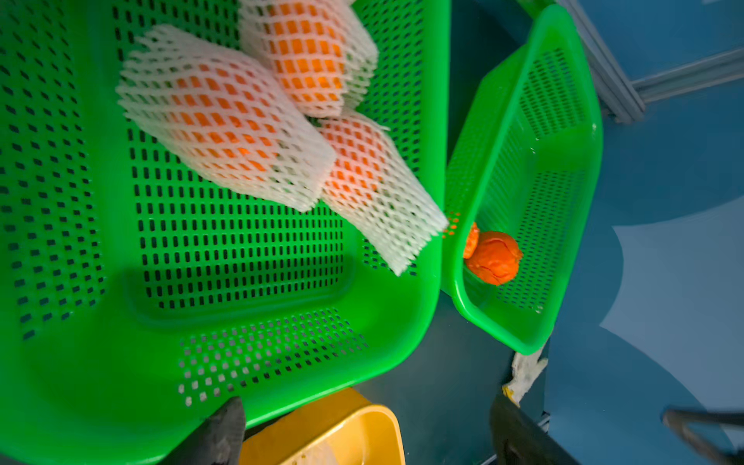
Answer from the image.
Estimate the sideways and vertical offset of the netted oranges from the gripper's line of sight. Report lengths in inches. 3.3 inches left, 3.3 inches up
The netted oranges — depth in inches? approx. 6.1 inches
